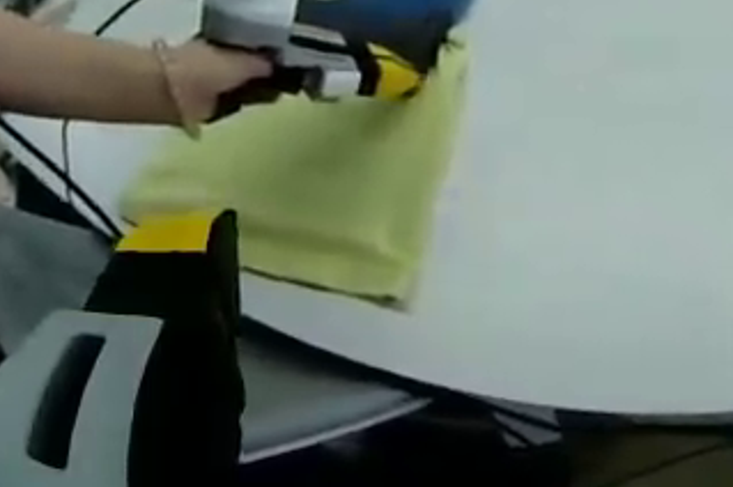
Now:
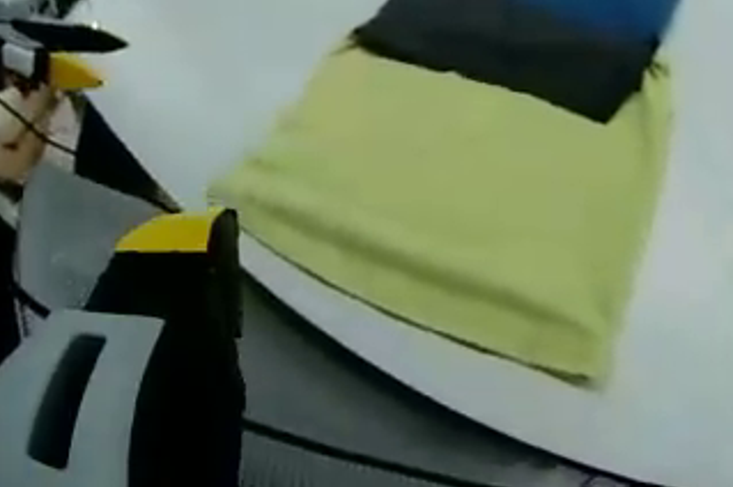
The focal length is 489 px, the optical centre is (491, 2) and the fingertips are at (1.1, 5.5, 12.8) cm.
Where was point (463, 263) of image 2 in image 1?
[305, 222]
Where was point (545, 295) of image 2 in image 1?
[364, 239]
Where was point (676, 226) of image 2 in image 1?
[466, 170]
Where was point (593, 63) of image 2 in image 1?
[401, 48]
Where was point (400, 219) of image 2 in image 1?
[262, 195]
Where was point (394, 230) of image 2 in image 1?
[260, 207]
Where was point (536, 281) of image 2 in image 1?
[357, 227]
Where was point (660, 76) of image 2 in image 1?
[454, 50]
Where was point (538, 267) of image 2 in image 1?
[358, 216]
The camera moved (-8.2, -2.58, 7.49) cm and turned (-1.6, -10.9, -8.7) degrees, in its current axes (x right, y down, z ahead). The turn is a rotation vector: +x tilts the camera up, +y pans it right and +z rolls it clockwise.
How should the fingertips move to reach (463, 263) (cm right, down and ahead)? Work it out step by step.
Same point in image 1: (305, 222)
Lens distortion: significant, but it mostly cancels in the depth
With the camera's turn undone = (305, 222) rotated by (1.6, 10.9, 8.7) degrees = (379, 172)
Shift in y = 172 − 263 = -91 px
Pixels from centre = 172 − 2 = 170 px
Depth = (focal length × move down − pixels from centre × move ahead) / shift = (489 × (-2.58) − 170 × 7.49) / (-91) = (-1261.62 − 1273.3) / (-91) = -2534.92 / (-91) = 27.9 cm
Right of the camera ≈ -1.8 cm
Down from the camera ≈ 16.6 cm
From the fingertips = (right, down, depth) − fingertips = (-1.8, 16.6, 27.9) − (1.1, 5.5, 12.8) = (-2.9, 11.1, 15.1) cm
Would closing now pinch that exact spot? no
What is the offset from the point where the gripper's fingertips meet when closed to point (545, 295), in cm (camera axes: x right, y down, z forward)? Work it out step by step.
Same point in image 1: (364, 239)
Lens distortion: too large to triangulate
Depth ≈ 24.2 cm
Right of the camera ≈ 3.1 cm
Down from the camera ≈ 16.8 cm
From the fingertips = (right, down, depth) − fingertips = (3.1, 16.8, 24.2) − (1.1, 5.5, 12.8) = (2.0, 11.3, 11.4) cm
Would closing now pinch that exact spot? no
